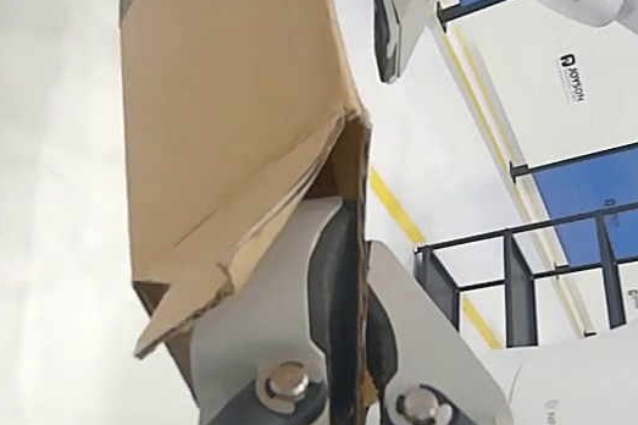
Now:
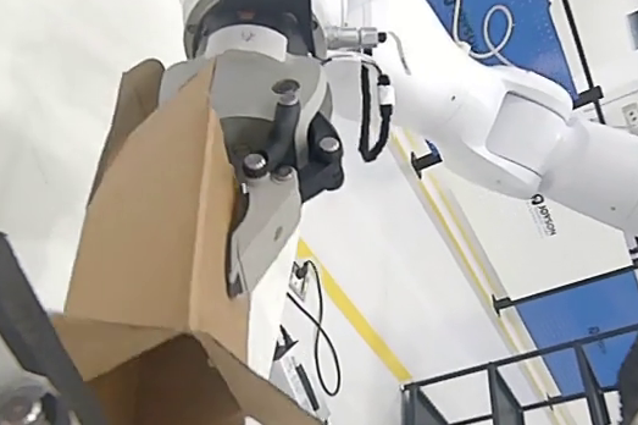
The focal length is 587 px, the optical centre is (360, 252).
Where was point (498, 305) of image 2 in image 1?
[515, 172]
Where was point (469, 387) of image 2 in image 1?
[481, 253]
